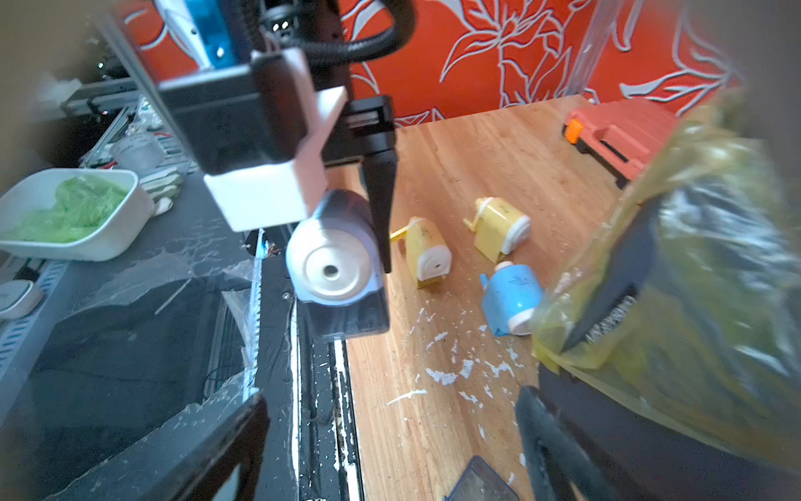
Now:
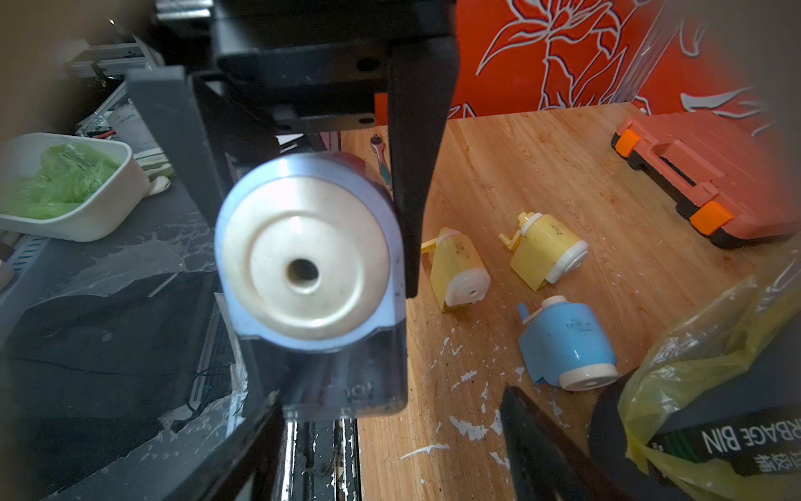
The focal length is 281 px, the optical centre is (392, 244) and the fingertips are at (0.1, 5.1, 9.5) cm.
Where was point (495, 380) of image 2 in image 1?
[463, 337]
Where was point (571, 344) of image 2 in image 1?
[514, 295]
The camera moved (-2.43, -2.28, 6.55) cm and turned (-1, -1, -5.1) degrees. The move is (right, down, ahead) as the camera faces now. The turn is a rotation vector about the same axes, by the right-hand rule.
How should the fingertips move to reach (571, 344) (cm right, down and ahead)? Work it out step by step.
Match in image 1: (514, 295)
Lens distortion: small
Without the rotation = (514, 295) rotated by (1, 1, 5.1) degrees = (515, 301)
Disparity in x = 515 − 571 = -56 px
Pixels from centre = 515 − 392 = 123 px
Depth = (focal length × move right − pixels from centre × move ahead) / disparity = (281 × (-2.43) − 123 × 6.55) / (-56) = (-682.83 − 805.65) / (-56) = -1488.48 / (-56) = 26.6 cm
Right of the camera ≈ 17.1 cm
Down from the camera ≈ 8.8 cm
From the fingertips = (right, down, depth) − fingertips = (17.1, 8.8, 26.6) − (0.1, 5.1, 9.5) = (17.0, 3.7, 17.1) cm
Between the fingers? no
